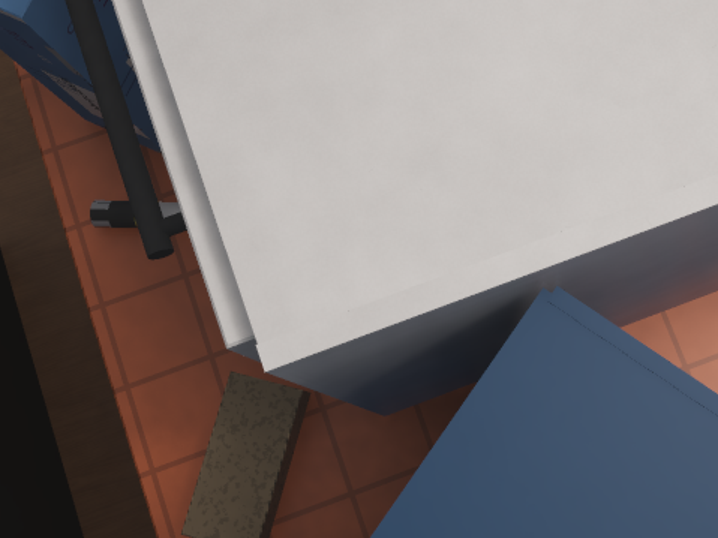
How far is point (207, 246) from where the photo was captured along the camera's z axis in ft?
1.023

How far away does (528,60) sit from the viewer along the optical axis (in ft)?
0.980

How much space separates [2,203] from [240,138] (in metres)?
1.233

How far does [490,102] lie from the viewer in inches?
11.71

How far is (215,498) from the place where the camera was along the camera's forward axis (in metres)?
0.599

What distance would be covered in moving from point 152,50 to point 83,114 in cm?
36.6

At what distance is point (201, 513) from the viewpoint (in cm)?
59.9

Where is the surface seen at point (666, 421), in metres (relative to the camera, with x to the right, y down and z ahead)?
(0.100, 0.050, 0.294)

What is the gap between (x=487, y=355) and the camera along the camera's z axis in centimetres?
48.1

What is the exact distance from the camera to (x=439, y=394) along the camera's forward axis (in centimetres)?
61.6

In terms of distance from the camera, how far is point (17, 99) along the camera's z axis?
1472mm

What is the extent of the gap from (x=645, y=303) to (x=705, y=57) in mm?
242

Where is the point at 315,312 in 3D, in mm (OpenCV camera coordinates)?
(-13, 13, 292)
